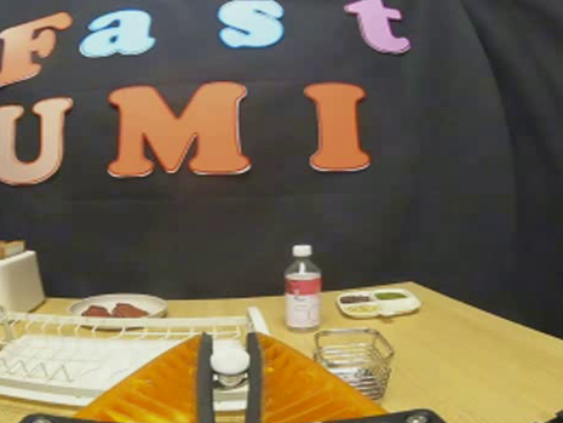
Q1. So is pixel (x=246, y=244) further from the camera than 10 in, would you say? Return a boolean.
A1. True

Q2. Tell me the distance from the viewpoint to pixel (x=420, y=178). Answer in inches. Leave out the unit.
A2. 38.9

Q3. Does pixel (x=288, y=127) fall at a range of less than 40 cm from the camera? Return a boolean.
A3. False

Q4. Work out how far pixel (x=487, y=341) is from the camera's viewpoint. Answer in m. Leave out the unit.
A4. 0.562

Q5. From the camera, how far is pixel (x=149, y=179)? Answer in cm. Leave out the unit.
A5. 85.7

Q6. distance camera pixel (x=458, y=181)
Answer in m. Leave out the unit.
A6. 0.963

